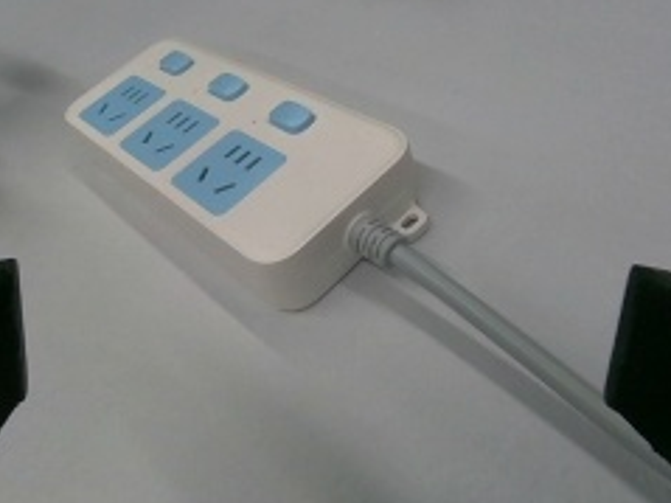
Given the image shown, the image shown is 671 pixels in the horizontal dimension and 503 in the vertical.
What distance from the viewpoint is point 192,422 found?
0.193 meters

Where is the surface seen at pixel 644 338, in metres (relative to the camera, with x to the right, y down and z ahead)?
(0.043, 0.012, 0.092)

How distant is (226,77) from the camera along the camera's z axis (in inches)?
10.16

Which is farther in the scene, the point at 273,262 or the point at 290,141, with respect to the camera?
the point at 290,141

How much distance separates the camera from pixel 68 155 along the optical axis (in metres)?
0.305

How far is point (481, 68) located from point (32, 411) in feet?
0.745

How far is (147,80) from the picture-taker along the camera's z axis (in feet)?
0.911

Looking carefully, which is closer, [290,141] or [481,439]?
[481,439]

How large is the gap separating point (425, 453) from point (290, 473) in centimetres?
3.8

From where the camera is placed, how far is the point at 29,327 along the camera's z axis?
0.770 feet

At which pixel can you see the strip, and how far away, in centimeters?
[240, 172], 21.8 centimeters

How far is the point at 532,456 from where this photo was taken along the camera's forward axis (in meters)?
0.167

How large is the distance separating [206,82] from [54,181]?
10.0 cm

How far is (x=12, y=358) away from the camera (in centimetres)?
8.2

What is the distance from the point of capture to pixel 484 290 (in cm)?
20.1

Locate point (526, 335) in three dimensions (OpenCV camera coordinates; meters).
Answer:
(0.053, 0.023, 0.181)

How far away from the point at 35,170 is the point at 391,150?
0.665 ft

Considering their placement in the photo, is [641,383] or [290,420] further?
[290,420]
